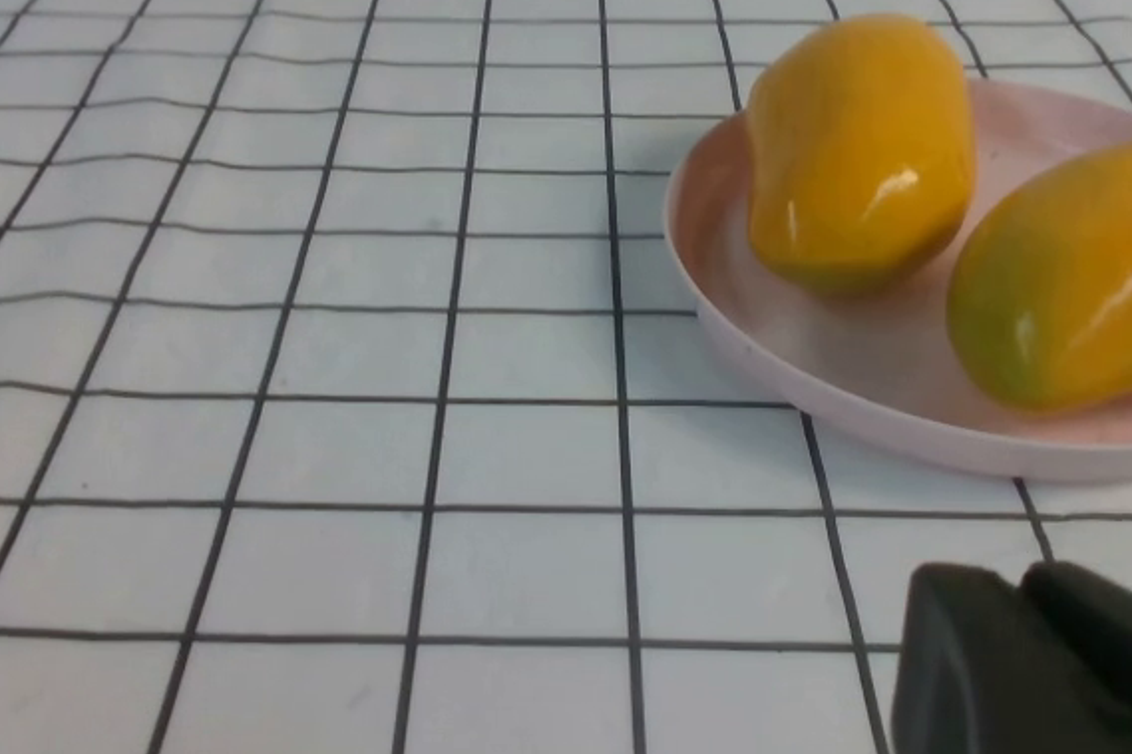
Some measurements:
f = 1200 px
[request] The plump orange-yellow fruit near <860, 116> is how far from the camera? Give it in centimetres.
[reply] 31.0cm.
[request] The pink plate near <864, 365> is how far from the camera? Give it in centimetres.
[reply] 31.8cm.
[request] Looking at the plump orange-yellow fruit near <860, 116>, how wide is it? Give it in centimetres.
[reply] 5.8cm.
[request] How far off is the pink plate near <864, 365> from the plump orange-yellow fruit near <860, 116>? Give it in centimetres.
[reply] 6.4cm.
